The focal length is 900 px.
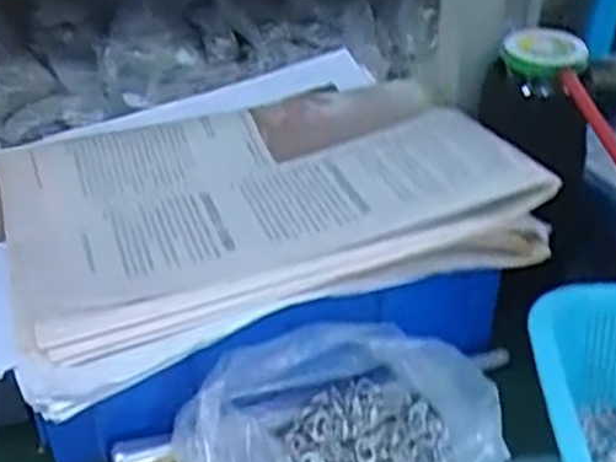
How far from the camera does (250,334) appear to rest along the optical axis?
44.7 centimetres

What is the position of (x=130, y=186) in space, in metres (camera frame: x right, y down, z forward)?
(-0.113, -0.029, 0.576)

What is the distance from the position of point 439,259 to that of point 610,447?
0.141 m

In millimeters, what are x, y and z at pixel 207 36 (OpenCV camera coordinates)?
(-284, -549, 2558)

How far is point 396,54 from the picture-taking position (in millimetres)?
2117

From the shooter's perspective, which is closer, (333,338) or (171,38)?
(333,338)

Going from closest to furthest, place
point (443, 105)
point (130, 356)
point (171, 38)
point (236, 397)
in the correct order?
point (130, 356) < point (236, 397) < point (443, 105) < point (171, 38)

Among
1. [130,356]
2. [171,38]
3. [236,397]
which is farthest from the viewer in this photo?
[171,38]

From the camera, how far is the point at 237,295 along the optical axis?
448 millimetres

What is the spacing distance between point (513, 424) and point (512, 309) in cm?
7.9

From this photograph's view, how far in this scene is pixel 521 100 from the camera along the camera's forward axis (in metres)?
0.541

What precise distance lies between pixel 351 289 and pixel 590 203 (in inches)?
7.58

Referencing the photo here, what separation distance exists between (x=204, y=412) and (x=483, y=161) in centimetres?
20.9

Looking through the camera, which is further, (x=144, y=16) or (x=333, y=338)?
(x=144, y=16)

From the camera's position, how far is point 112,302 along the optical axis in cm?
44.6

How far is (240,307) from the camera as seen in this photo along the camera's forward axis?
44.3 cm

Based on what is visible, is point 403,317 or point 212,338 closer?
point 212,338

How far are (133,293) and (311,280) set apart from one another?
0.294ft

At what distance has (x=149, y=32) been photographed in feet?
9.284

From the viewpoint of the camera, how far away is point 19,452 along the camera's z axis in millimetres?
517

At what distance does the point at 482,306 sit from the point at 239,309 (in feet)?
0.526

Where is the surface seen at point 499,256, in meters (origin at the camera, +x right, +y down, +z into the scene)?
(0.105, 0.014, 0.492)

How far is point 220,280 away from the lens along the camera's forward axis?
45.3 cm
